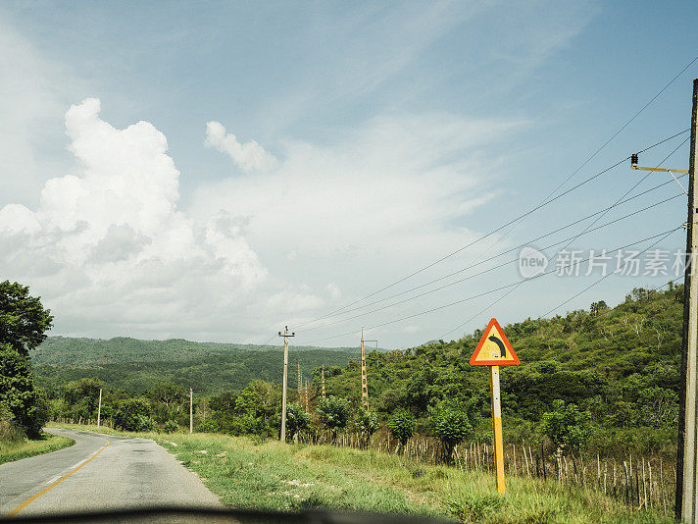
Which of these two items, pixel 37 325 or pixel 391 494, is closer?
pixel 391 494

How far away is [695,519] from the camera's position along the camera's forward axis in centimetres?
757

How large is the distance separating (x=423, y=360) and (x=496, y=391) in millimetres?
68139

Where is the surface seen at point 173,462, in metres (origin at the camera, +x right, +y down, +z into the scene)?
(-6.65, 7.58, 17.03)

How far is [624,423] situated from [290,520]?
116 feet

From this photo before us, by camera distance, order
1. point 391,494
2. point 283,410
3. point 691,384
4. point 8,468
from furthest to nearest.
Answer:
point 283,410 → point 8,468 → point 391,494 → point 691,384

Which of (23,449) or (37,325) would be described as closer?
(23,449)

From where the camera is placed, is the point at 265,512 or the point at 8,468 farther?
the point at 8,468

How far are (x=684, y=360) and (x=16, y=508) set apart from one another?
1153cm

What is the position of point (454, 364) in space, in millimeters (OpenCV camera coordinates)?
(13977, 13623, 60309)

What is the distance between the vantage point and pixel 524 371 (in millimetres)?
45097

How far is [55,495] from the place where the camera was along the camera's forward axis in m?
8.56

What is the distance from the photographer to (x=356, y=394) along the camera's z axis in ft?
174

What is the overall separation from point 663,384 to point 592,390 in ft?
18.3

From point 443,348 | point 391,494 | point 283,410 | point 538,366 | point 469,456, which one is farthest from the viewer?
point 443,348

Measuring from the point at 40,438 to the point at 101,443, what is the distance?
17.8ft

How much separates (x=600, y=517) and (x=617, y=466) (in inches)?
636

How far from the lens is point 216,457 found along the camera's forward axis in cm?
1845

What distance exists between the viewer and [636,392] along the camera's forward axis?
3329 cm

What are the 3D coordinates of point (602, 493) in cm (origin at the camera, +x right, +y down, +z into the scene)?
(521, 475, 937)

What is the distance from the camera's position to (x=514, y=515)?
6.83 meters

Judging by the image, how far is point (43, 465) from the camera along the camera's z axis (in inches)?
602

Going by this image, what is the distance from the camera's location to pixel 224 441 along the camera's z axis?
2983cm
